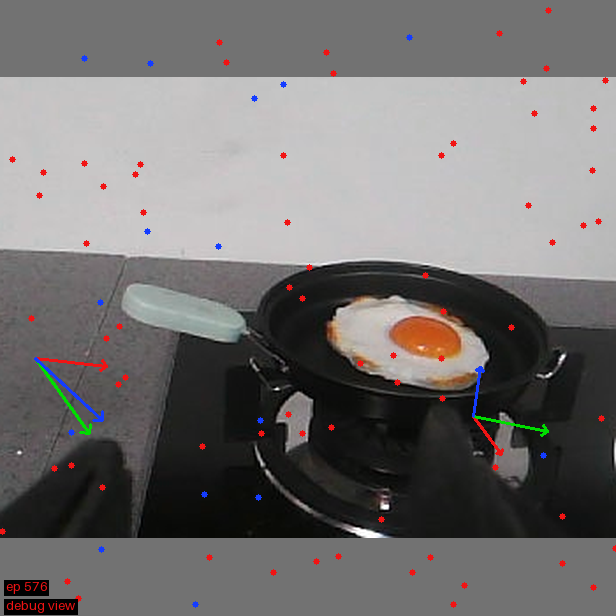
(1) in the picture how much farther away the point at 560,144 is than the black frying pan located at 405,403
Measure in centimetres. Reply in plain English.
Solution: 30.5 centimeters, approximately.
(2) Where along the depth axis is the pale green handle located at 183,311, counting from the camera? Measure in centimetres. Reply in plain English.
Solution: It's roughly 43.0 centimeters from the lens.
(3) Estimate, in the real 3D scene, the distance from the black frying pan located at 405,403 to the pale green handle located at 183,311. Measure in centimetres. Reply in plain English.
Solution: About 11.8 centimeters.
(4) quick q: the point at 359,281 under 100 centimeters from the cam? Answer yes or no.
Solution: yes
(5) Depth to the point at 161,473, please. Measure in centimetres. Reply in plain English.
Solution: Somewhere near 48.8 centimeters.
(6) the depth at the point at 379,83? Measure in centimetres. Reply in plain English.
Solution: I'd say 69.1 centimeters.
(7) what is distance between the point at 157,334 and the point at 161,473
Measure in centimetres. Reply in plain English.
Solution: It's about 16.7 centimeters.
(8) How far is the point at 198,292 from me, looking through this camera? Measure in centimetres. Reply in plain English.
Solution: I'd say 70.2 centimeters.
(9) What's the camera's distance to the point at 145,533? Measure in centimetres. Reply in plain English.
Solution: 44.4 centimeters, roughly.
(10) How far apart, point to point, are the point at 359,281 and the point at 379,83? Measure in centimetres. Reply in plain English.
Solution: Around 21.6 centimeters.
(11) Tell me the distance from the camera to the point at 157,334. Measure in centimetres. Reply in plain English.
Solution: 63.6 centimeters, roughly.
